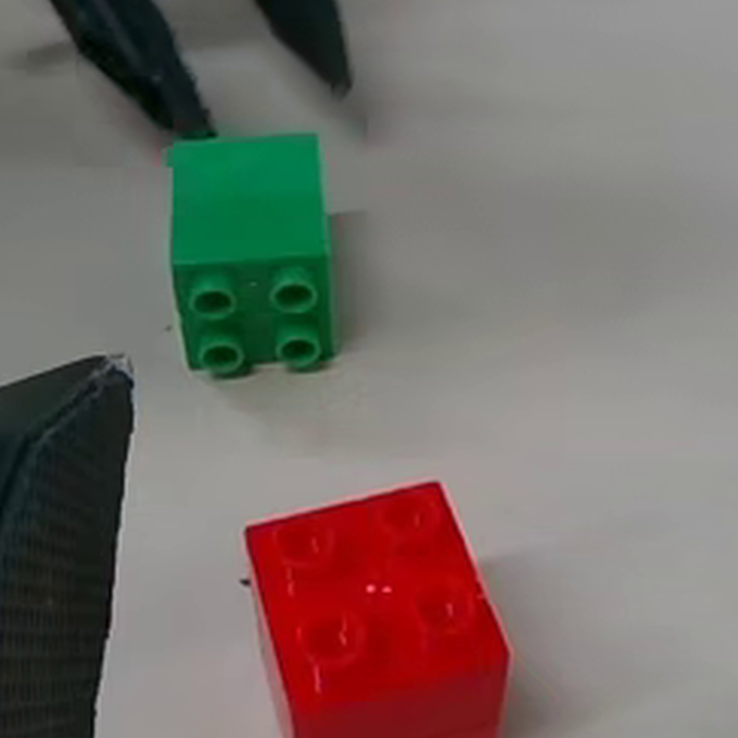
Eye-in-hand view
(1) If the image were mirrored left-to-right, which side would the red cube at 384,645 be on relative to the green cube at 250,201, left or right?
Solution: left
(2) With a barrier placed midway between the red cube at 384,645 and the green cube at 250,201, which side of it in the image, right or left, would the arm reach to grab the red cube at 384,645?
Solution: right
